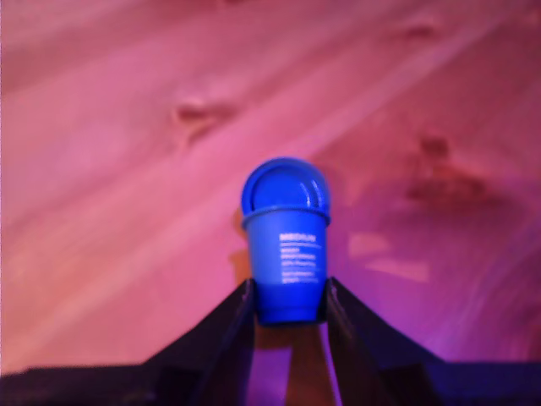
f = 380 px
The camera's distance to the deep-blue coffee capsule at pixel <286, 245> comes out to 121 mm.
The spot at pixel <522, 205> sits 175 mm from the camera.
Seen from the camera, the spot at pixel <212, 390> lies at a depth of 77 mm.
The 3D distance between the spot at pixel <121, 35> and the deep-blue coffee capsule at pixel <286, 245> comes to 200 mm.
